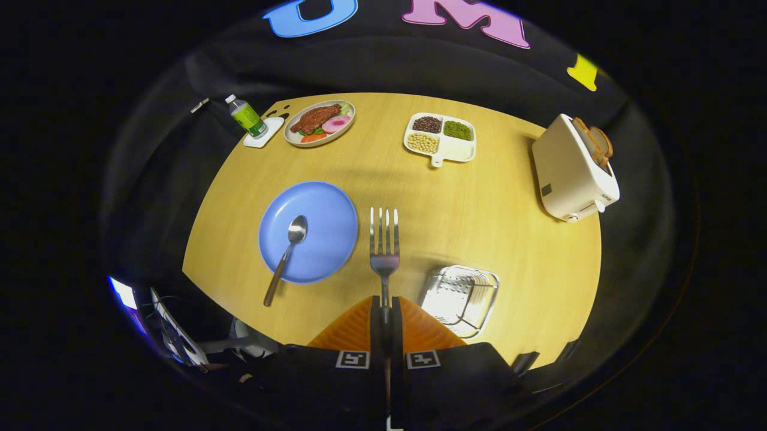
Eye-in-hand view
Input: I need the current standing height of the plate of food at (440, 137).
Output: 2.0cm
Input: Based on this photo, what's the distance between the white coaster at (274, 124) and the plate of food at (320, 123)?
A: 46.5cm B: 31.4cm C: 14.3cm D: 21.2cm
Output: D: 21.2cm
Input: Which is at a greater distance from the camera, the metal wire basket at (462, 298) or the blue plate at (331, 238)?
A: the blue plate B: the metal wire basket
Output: A: the blue plate
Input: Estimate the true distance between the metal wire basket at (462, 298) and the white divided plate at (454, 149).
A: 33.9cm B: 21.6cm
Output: A: 33.9cm
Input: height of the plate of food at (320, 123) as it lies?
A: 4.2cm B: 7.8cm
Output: A: 4.2cm
